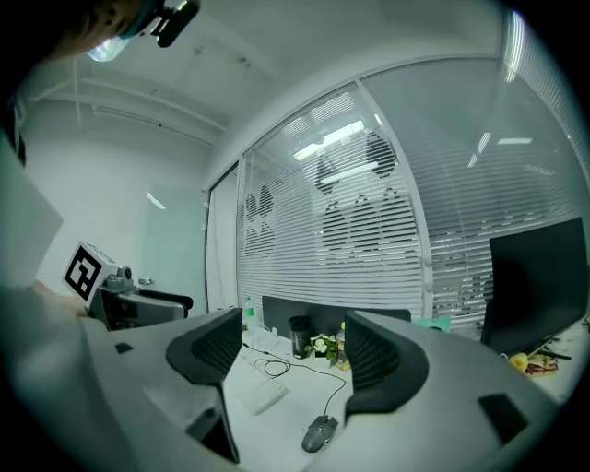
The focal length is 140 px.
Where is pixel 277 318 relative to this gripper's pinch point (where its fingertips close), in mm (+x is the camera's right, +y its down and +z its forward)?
(-101, 409, 646)

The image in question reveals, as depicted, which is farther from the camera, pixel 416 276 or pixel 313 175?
pixel 313 175

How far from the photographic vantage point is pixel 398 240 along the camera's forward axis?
0.497 meters

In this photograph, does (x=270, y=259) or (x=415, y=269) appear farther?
(x=270, y=259)

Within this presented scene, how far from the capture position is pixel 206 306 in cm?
158.0

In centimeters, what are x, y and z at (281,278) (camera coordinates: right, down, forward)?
(-8.7, 24.5, 85.4)

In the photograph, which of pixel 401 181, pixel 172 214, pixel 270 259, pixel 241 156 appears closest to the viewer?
pixel 401 181

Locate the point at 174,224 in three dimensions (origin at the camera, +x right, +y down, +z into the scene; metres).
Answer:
(-1.541, -0.197, 1.448)

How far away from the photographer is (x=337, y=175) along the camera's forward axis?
0.704 m

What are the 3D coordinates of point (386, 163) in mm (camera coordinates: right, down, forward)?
(434, -363, 544)

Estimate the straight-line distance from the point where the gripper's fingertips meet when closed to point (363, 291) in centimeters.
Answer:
57.2

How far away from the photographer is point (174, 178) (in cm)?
148.9

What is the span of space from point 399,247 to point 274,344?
2.568ft

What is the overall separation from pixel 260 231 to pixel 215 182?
4.147ft

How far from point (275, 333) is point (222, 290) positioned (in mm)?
1588

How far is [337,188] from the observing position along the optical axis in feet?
2.301

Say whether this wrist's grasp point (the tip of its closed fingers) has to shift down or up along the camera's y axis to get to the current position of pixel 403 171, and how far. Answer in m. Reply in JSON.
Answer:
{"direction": "up", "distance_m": 0.336}

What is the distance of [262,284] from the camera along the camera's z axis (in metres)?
0.951

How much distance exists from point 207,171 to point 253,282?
6.632 feet

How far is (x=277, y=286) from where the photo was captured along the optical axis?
0.864 metres

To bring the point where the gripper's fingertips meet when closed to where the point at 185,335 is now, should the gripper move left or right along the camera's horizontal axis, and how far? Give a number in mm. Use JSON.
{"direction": "left", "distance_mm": 36}

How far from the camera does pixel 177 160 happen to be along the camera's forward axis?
60.09 inches

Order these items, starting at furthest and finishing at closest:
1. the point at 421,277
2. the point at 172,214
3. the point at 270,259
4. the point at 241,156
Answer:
the point at 172,214, the point at 241,156, the point at 270,259, the point at 421,277

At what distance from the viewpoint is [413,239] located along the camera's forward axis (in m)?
0.457

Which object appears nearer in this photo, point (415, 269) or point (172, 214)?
point (415, 269)

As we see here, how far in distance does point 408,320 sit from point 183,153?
2.938 metres

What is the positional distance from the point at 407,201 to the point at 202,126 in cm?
288.2
